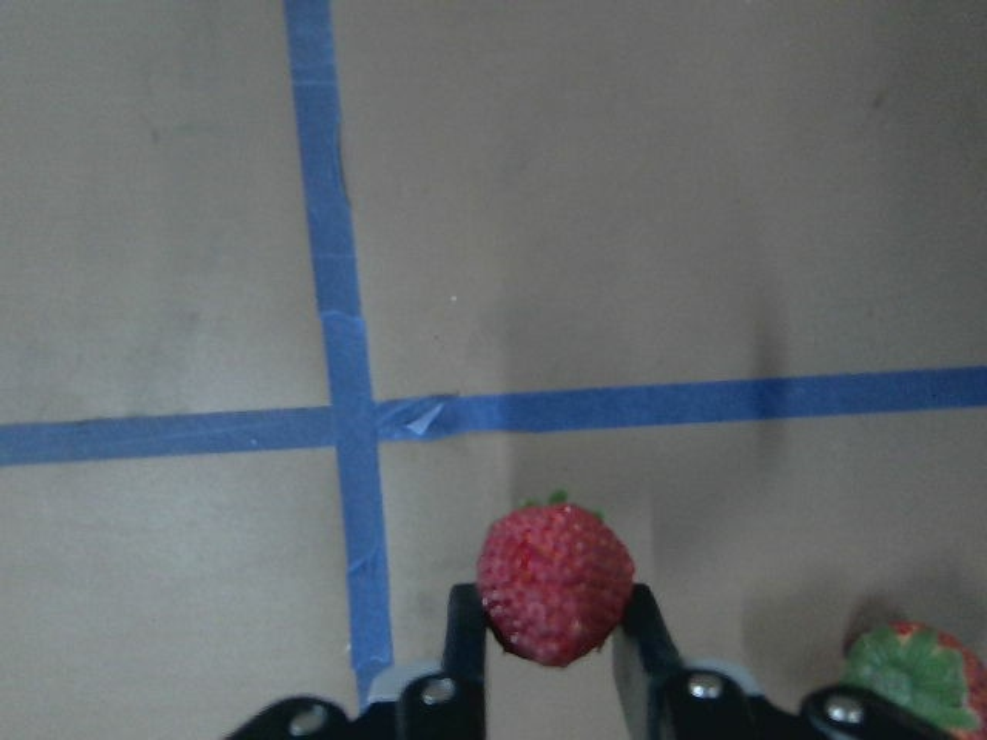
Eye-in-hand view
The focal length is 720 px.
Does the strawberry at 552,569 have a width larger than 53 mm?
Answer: no
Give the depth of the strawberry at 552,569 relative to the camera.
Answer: 140 mm
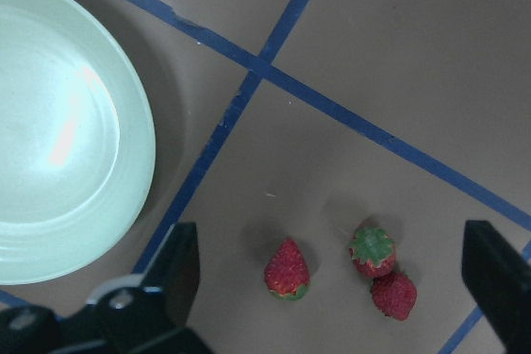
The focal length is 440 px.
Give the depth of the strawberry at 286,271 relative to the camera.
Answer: 293 mm
